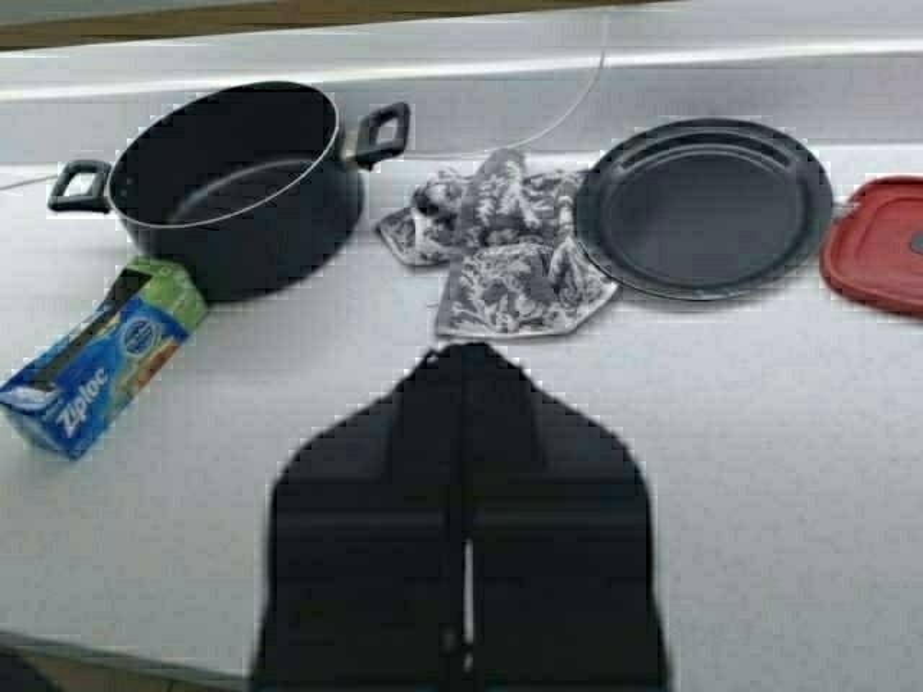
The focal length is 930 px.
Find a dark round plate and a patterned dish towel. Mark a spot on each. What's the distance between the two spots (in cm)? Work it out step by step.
Dark round plate: at (700, 209), depth ≈ 81.5 cm
Patterned dish towel: at (524, 280), depth ≈ 78.2 cm
Difference across the image ≈ 16.8 cm
Depth difference = 81.5 - 78.2 = 3.3 cm
Straight-line distance = sqrt(difference across the image^2 + depth difference^2) = sqrt(16.8^2 + 3.3^2) = 17.1 cm
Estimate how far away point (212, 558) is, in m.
0.671
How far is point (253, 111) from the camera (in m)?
0.942
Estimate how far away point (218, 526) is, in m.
0.690
